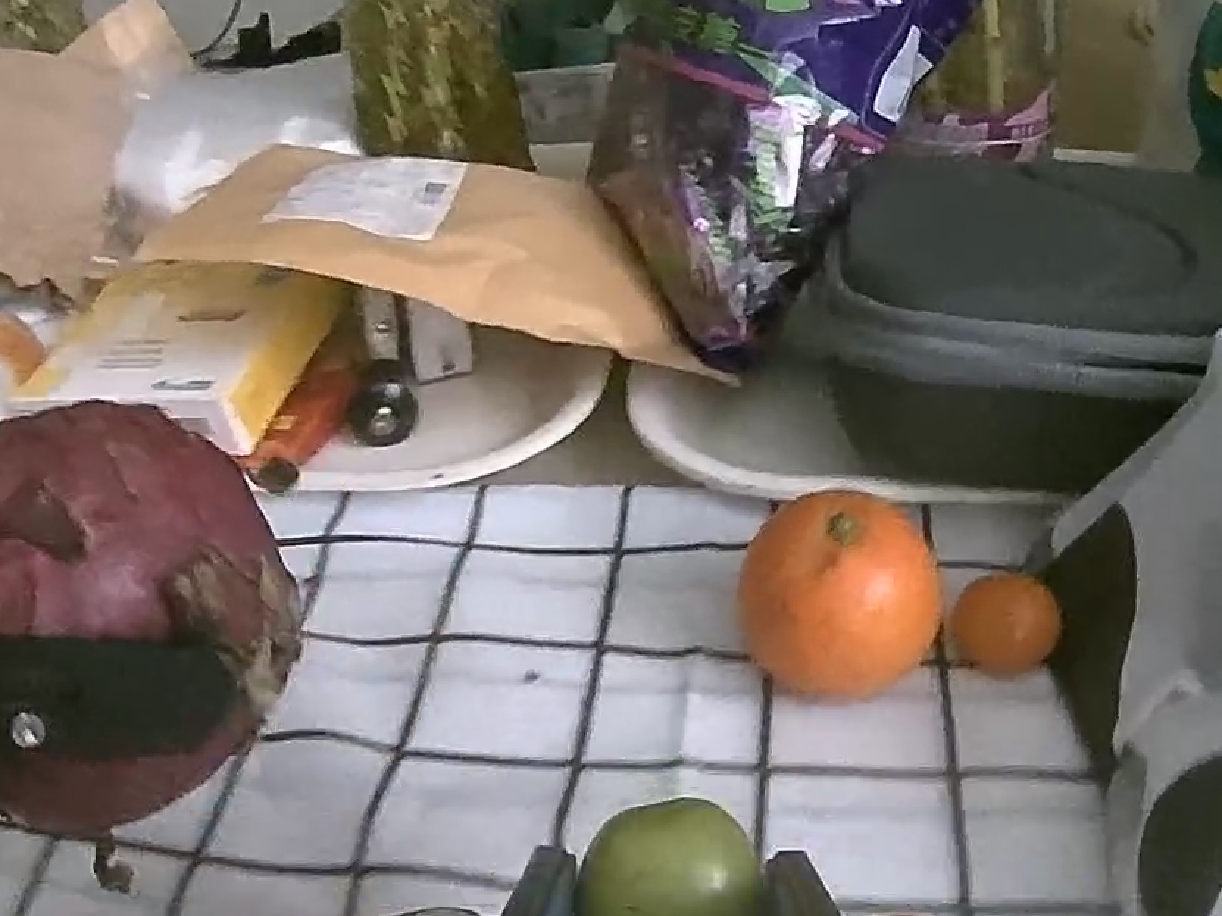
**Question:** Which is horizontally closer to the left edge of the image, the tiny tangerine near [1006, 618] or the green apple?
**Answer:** the green apple

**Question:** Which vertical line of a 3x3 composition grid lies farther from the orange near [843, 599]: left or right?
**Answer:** left

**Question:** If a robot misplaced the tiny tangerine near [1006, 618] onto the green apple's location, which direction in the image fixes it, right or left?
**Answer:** right

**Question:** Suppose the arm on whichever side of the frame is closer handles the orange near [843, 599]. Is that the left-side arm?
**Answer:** no

